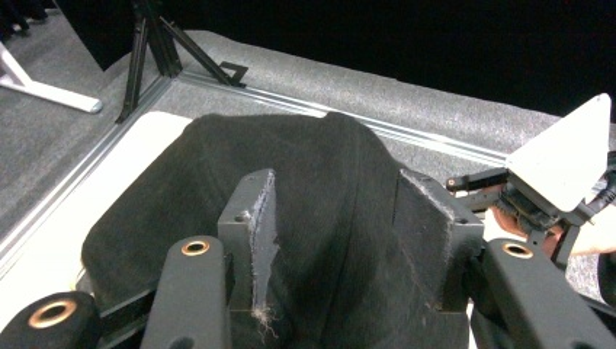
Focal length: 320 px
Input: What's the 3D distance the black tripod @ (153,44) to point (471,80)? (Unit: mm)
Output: 1304 millimetres
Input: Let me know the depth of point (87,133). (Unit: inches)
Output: 49.9 inches
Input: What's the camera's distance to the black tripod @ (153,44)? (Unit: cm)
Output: 132.4 centimetres
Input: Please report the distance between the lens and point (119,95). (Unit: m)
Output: 1.395 metres
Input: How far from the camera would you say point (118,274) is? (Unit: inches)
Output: 5.4 inches
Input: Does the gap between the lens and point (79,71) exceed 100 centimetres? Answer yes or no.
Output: Yes
